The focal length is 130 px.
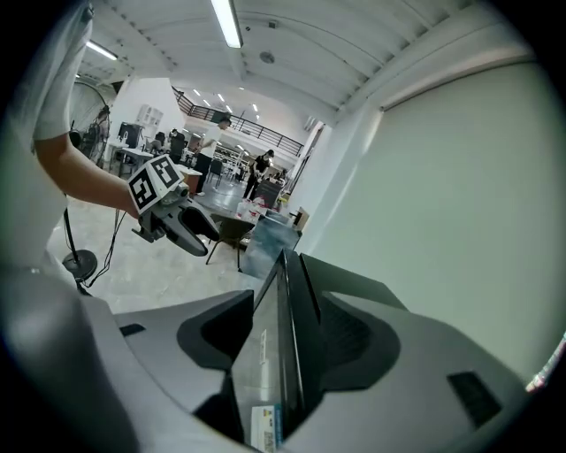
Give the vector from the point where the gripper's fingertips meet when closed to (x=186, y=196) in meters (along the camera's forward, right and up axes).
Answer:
(0.126, -0.198, 0.116)

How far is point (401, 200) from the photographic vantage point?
677mm

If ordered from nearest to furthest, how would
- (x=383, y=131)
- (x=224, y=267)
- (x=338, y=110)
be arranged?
1. (x=383, y=131)
2. (x=224, y=267)
3. (x=338, y=110)

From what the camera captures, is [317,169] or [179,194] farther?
[317,169]

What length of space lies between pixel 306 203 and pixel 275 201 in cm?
118.3

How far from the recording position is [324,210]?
142.4cm

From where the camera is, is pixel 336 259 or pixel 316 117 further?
pixel 316 117

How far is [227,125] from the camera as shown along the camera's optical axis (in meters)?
2.261

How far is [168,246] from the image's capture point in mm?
1349

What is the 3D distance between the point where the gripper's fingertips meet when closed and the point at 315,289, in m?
0.128

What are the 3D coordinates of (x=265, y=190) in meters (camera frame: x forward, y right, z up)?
(2.822, -0.447, 0.800)

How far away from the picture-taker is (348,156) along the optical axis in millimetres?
1253

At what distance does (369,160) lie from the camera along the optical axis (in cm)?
112.8

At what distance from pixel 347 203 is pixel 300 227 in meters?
0.614

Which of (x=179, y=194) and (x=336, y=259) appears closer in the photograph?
(x=179, y=194)

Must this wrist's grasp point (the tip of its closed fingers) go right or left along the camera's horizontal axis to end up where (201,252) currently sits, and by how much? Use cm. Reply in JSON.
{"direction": "left", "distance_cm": 14.6}

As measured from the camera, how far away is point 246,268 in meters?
1.613

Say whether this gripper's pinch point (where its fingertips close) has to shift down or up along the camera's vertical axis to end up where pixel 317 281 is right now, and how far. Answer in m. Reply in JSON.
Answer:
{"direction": "down", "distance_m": 0.049}

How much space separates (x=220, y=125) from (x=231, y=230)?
236.4 cm

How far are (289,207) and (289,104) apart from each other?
2.126 meters

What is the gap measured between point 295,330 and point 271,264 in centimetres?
152.9

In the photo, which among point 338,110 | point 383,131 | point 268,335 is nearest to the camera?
point 268,335

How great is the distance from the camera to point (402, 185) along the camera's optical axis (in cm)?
68.8

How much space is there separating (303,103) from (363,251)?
2.619m

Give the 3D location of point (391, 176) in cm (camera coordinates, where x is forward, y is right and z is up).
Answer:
(80.6, 77.8, 37.9)

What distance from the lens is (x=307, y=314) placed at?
6.09 inches

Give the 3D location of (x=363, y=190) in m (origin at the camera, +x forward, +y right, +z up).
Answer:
(1.081, 0.697, 0.332)
